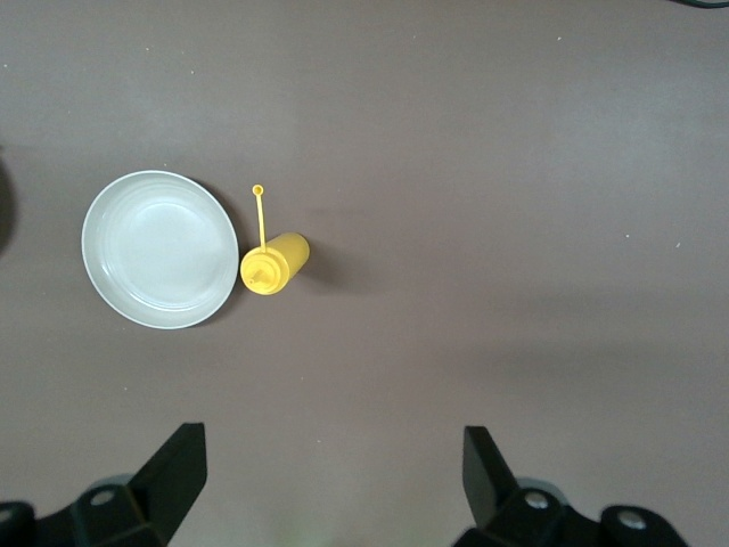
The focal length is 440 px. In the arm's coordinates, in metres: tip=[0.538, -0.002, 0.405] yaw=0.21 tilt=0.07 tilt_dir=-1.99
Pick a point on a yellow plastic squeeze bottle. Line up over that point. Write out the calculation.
Yellow plastic squeeze bottle: pixel (269, 264)
Going straight down, the gripper lands at: (367, 269)
Gap right in the image ≈ -0.087 m
Gap up in the image ≈ 0.028 m
Image right, in the arm's axes = (cos(yaw), sin(yaw)) = (cos(0.21), sin(0.21)) = (0.978, 0.208)
Image up, in the arm's axes = (-sin(yaw), cos(yaw)) = (-0.208, 0.978)
Move = gap right * image right + gap up * image up = -0.087 * (0.978, 0.208) + 0.028 * (-0.208, 0.978) = (-0.091, 0.009) m
Goal = tip + move = (0.538, -0.002) + (-0.091, 0.009) = (0.447, 0.007) m
Length of the move = sqrt((-0.091)^2 + 0.009^2) = 0.091 m
Lined up before the move (within 0.02 m)? 0.091 >= 0.02, so no
